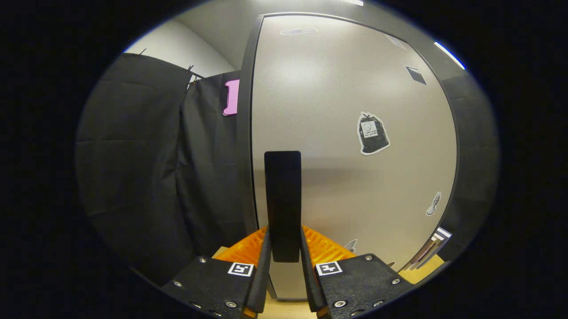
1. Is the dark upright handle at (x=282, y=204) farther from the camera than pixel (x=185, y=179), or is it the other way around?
pixel (x=185, y=179)
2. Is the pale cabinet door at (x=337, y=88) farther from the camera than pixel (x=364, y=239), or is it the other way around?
pixel (x=364, y=239)
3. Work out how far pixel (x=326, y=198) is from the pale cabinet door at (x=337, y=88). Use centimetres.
14.0 centimetres
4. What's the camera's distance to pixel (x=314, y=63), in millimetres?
131 millimetres
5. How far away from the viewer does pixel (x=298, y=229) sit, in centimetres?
12.1 centimetres
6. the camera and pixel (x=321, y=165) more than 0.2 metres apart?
no
